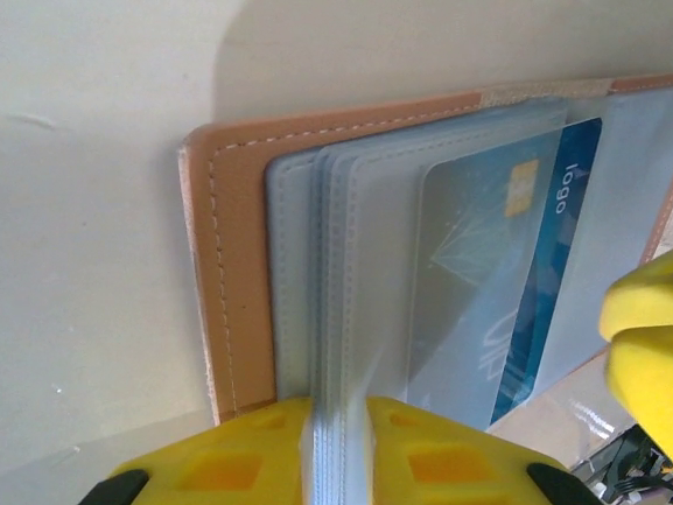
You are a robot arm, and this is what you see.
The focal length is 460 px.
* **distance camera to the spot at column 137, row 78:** 5.7 centimetres
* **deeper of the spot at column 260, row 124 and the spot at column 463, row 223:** The spot at column 463, row 223
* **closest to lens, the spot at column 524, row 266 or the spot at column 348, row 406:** The spot at column 348, row 406
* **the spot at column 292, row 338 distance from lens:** 8.2 centimetres
